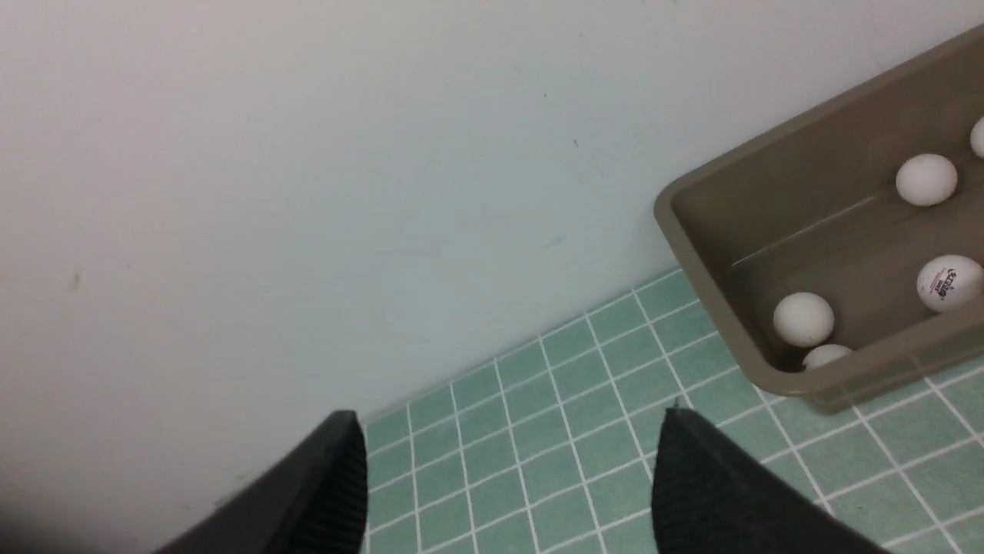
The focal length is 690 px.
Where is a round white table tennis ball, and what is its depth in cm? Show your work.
Pixel: (804, 314)
Edge pixels: (803, 292), (803, 347)
Size in pixels = 347 - 292 = 55 px
True size: about 3.9 cm
Distance = focal length * true size / size in pixels = 690 * 3.9 / 55 = 48.9 cm
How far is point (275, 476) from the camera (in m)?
0.092
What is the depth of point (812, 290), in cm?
54.3
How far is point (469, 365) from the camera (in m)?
0.657
